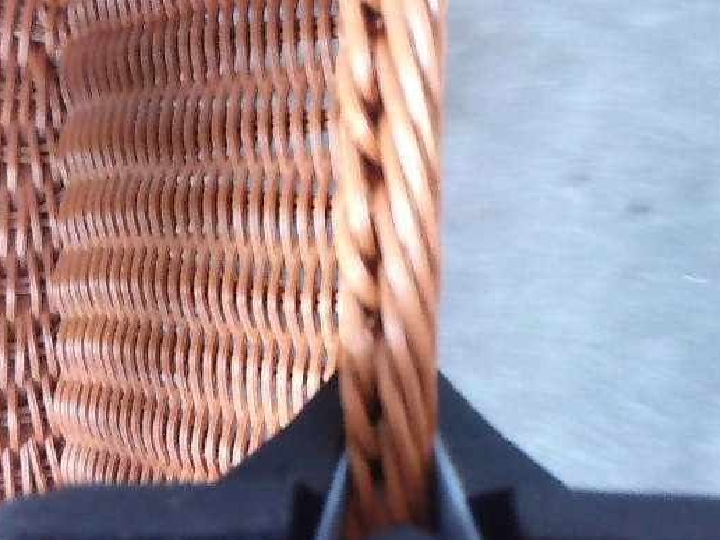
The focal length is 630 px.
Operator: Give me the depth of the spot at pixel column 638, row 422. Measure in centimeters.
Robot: 22.1
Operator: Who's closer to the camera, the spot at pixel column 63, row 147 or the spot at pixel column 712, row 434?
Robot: spot at pixel column 712, row 434
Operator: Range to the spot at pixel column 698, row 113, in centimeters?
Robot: 21.4
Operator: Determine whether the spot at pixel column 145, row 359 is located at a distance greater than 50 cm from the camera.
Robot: no
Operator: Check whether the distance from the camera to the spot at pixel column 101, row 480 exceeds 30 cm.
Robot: no
